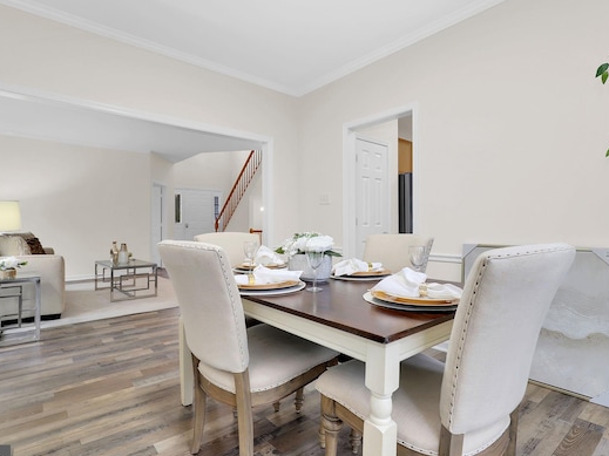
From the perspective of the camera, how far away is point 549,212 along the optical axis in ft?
7.37

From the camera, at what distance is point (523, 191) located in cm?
236

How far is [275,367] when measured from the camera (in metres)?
1.37

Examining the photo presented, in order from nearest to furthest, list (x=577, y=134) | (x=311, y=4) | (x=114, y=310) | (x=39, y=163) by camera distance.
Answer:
(x=577, y=134) < (x=311, y=4) < (x=114, y=310) < (x=39, y=163)

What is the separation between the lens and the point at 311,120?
13.4 ft

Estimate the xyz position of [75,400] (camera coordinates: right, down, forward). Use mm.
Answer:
(-1319, 993, 2006)

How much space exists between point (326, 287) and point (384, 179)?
2899 mm

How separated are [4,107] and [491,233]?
19.5ft

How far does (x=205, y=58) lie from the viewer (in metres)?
3.39

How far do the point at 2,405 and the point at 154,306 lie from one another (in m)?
2.20

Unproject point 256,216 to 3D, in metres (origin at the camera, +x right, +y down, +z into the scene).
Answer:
(-1.17, -0.29, 8.41)

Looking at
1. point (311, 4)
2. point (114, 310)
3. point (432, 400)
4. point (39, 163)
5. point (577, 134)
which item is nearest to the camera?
point (432, 400)

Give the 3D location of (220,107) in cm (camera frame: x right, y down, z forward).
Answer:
(-88, -126, 358)

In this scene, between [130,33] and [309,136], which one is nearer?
[130,33]

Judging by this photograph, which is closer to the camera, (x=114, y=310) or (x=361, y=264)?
(x=361, y=264)

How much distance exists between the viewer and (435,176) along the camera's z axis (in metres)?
2.87

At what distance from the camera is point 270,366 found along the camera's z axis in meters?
1.38

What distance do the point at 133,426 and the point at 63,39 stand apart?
2.87 metres

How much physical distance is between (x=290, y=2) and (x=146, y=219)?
5733mm

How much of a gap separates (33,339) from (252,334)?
2.50 m

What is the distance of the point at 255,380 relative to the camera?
4.29 ft

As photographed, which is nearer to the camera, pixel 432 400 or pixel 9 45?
pixel 432 400

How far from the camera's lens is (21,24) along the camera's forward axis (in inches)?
100.0
